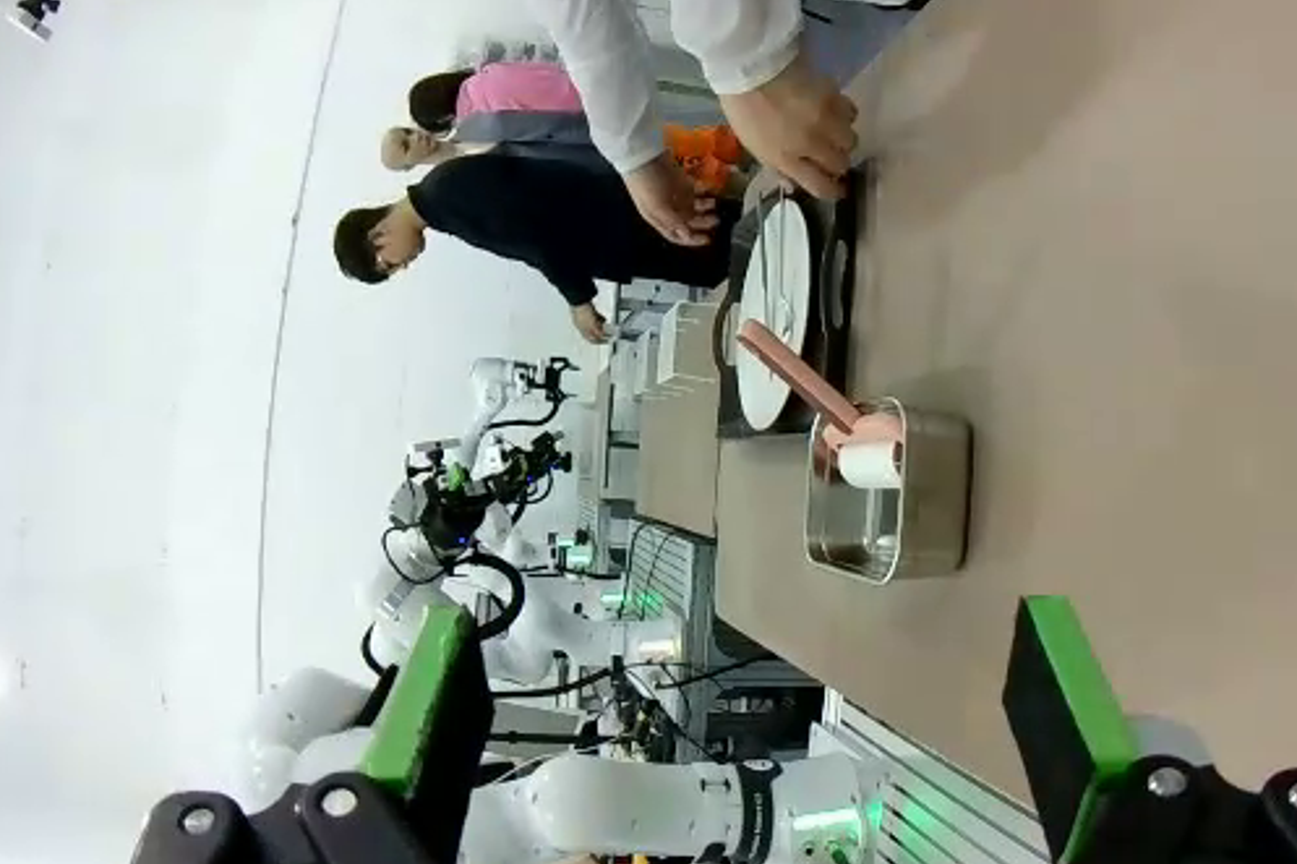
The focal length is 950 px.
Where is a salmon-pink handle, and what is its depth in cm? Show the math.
Position in the image: (823, 398)
Edge pixels: (741, 325), (853, 424)
Size in pixels = sqrt((853 - 741)^2 + (424 - 325)^2) = 149 px
Real size ≈ 10.6 cm
Distance from the camera = focal length * real size / size in pixels = 950 * 10.6 / 149 = 67.6 cm
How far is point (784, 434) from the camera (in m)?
1.015
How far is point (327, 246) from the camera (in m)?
4.720
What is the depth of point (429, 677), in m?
0.137
